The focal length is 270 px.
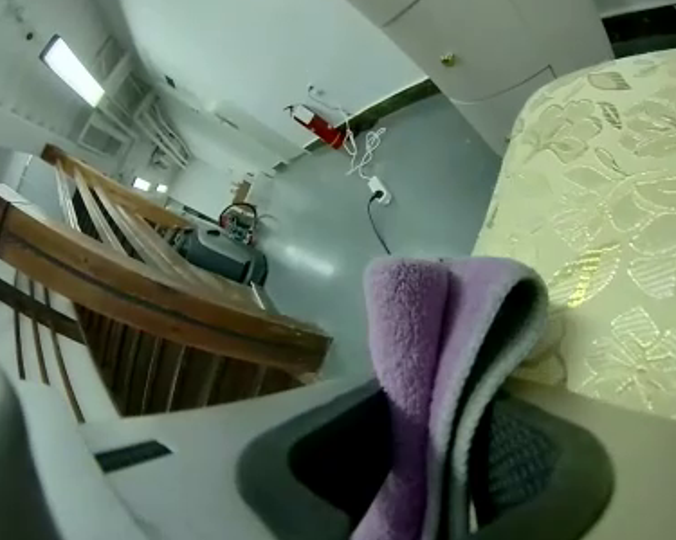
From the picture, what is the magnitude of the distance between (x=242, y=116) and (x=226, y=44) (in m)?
1.173

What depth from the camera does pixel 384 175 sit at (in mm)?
1187

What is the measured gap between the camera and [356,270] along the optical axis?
110.4 centimetres

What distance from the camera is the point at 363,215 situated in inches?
48.22

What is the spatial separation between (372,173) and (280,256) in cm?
108.3

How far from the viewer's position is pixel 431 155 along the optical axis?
92.6 centimetres

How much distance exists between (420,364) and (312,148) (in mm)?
2897

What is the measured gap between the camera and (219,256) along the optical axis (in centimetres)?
211.6

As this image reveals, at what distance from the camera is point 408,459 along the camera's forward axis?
88mm

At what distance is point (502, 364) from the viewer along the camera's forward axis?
0.246 ft

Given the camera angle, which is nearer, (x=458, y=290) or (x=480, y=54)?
(x=458, y=290)

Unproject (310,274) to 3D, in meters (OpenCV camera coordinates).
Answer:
(-0.143, 0.024, 1.491)

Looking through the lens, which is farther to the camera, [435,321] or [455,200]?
[455,200]

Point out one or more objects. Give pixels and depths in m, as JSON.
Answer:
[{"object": "cloth", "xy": [435, 362], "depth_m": 0.084}]

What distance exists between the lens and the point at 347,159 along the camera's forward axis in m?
1.719

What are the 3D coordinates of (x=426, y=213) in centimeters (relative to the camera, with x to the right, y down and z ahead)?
(28.2, -18.4, 84.2)

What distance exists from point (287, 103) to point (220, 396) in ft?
6.467

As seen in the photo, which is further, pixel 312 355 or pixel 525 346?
pixel 312 355
